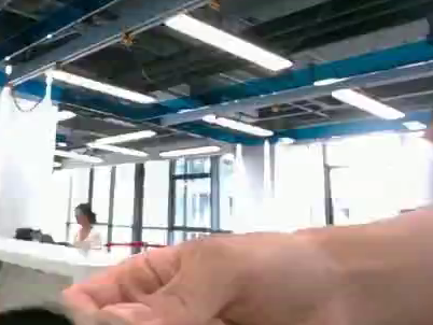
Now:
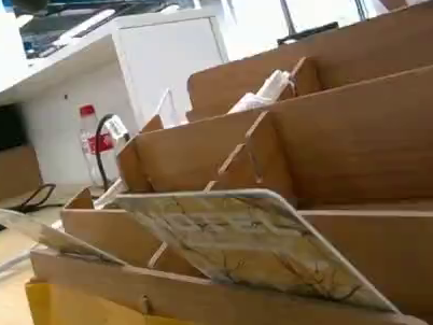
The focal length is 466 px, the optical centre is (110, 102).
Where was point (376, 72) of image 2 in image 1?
out of view
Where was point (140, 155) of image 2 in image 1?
out of view
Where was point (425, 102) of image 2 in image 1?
out of view
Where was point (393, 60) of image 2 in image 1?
out of view
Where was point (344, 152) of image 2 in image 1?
out of view
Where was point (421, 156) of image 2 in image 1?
out of view
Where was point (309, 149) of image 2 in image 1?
out of view
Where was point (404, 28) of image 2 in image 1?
out of view
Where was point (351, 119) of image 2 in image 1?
out of view
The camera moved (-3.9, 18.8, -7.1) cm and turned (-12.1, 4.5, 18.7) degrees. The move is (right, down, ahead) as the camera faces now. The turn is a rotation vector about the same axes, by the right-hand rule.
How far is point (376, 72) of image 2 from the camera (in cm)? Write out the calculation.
In image 1: out of view, so can't triangulate
Estimated depth ~ 22.7 cm
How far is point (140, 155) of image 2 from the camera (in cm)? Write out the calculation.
In image 1: out of view, so can't triangulate
Estimated depth ~ 30.5 cm
